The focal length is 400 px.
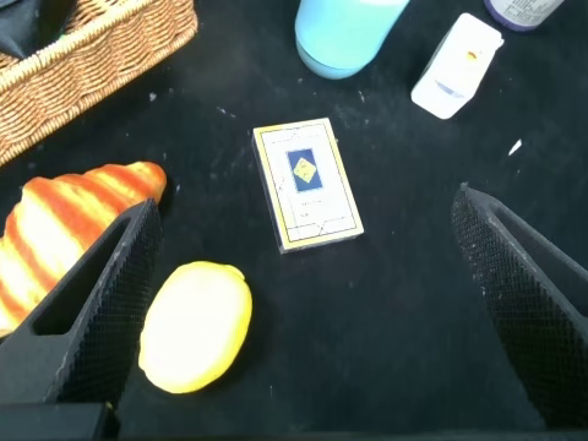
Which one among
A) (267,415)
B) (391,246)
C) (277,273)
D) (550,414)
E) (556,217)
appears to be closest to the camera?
(550,414)

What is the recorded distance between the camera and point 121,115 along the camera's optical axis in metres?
0.301

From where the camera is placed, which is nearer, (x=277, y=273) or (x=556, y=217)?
(x=277, y=273)

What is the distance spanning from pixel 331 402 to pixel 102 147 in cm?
24.7

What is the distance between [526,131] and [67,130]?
0.397m

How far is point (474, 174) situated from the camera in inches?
13.79

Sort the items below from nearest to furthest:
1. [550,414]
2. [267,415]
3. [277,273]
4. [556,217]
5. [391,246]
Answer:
[550,414]
[267,415]
[277,273]
[391,246]
[556,217]

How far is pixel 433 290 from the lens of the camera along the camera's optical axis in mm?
307

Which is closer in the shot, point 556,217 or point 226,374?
point 226,374

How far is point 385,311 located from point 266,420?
113 millimetres

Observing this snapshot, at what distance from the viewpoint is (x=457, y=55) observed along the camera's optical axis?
1.099ft

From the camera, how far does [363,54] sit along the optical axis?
0.318 meters

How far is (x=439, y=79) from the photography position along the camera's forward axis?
12.87 inches

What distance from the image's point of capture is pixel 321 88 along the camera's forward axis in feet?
1.137

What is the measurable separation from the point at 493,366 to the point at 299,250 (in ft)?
0.546

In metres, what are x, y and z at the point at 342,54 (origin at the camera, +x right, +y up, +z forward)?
(0.038, 0.131, 0.314)

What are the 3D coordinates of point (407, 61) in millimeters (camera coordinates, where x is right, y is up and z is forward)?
(106, 149, 376)

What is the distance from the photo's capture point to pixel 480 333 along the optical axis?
11.98 inches

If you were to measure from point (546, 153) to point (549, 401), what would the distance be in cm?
35.7

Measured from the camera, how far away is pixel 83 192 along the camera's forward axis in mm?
236

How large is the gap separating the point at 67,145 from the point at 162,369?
18.4 centimetres

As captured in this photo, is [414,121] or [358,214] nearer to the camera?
[358,214]

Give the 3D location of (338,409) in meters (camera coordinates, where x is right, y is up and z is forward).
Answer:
(0.030, -0.127, 0.267)
